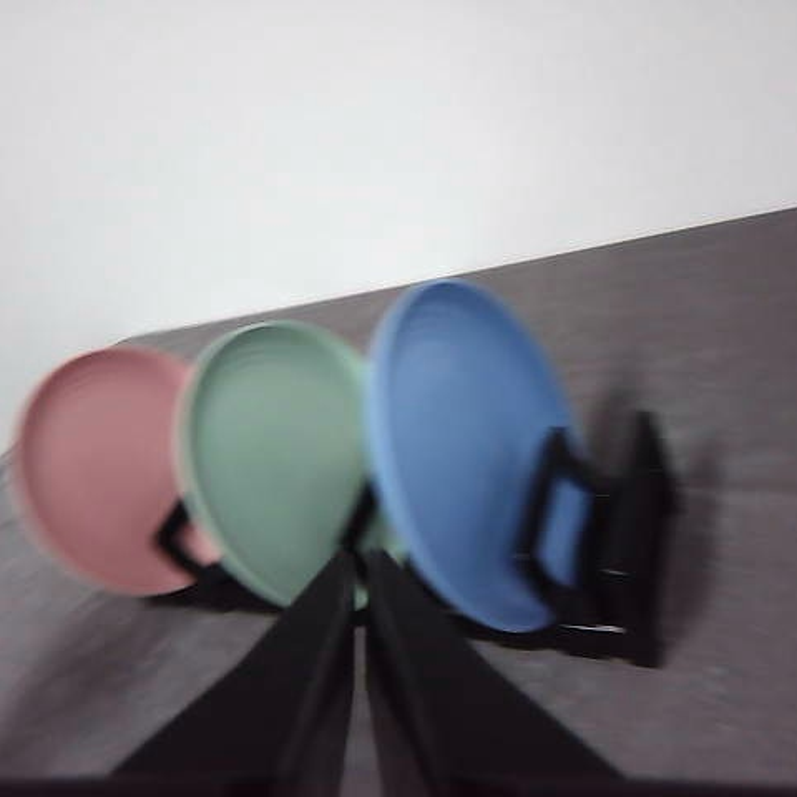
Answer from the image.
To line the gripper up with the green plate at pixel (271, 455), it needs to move 0.057m left.
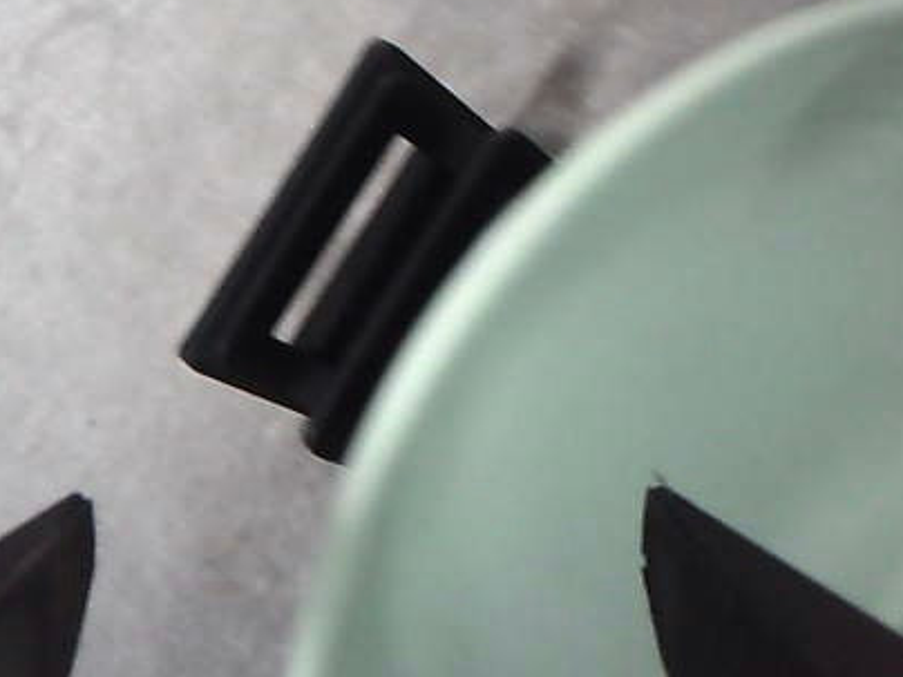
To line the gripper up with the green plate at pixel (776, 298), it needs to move 0.064m right.
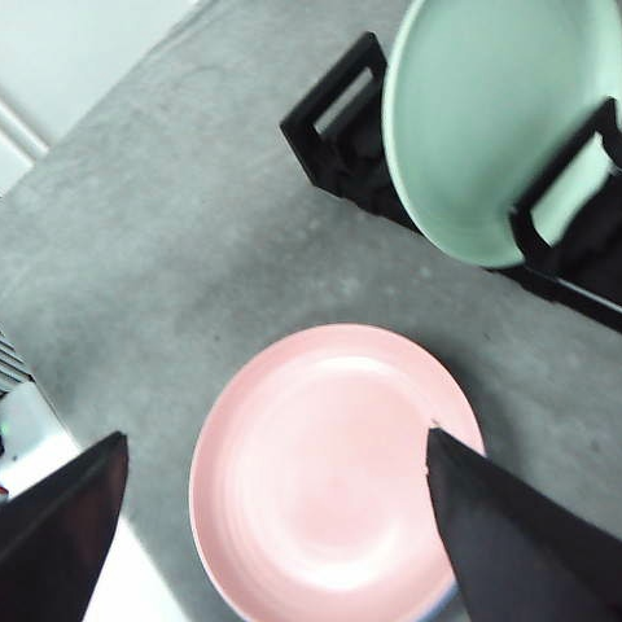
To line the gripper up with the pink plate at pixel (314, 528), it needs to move 0.025m right.
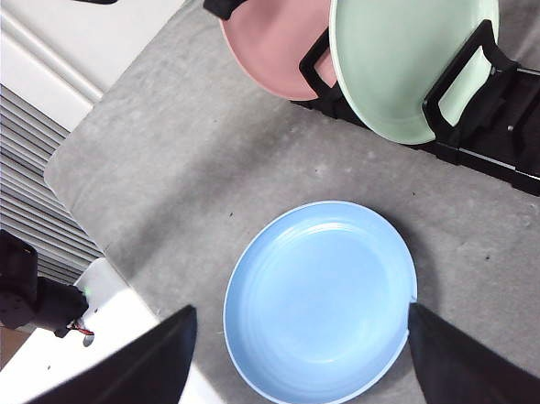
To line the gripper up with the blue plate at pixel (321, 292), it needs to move 0.020m right.
